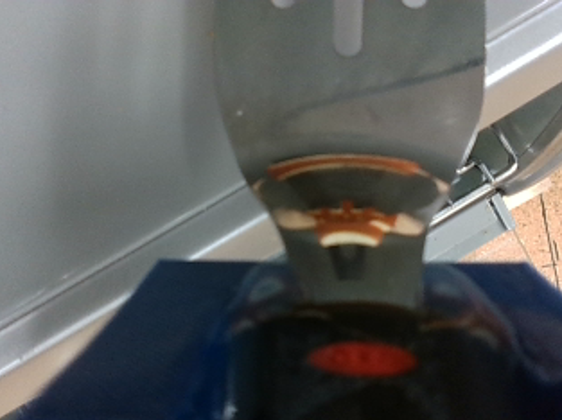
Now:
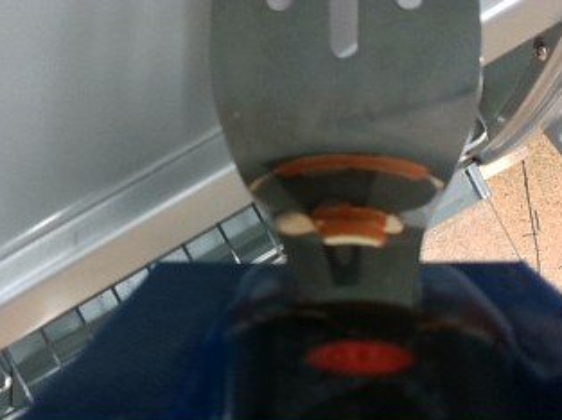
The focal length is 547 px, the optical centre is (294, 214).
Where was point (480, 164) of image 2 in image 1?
[504, 194]
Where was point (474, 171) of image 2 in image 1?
[498, 201]
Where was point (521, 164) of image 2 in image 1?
[538, 194]
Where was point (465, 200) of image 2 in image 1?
[490, 231]
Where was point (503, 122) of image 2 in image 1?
[534, 153]
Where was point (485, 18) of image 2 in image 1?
[544, 53]
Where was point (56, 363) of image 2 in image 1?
hidden
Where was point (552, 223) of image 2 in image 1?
out of view
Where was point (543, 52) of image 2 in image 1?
out of view
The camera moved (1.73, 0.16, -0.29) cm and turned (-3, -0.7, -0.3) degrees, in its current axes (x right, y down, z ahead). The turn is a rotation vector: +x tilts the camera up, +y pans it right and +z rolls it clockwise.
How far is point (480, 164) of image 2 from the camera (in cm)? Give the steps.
In image 1: (504, 194)
Lens distortion: small
Corrected for the turn = (504, 194) rotated by (3, 0.7, 0.3) degrees = (513, 166)
Disparity in x = 513 − 480 = 33 px
Pixels from centre = 513 − 294 = 219 px
Depth = (focal length × move right − pixels from centre × move ahead) / disparity = (547 × 1.73 − 219 × (-0.29)) / 33 = (946.31 − (-63.51)) / 33 = 1009.82 / 33 = 30.6 cm
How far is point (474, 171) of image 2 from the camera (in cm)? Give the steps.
In image 1: (498, 201)
Lens distortion: small
Corrected for the turn = (498, 201) rotated by (3, 0.7, 0.3) degrees = (506, 173)
Disparity in x = 506 − 474 = 32 px
Pixels from centre = 506 − 294 = 212 px
Depth = (focal length × move right − pixels from centre × move ahead) / disparity = (547 × 1.73 − 212 × (-0.29)) / 32 = (946.31 − (-61.48)) / 32 = 1007.79 / 32 = 31.5 cm
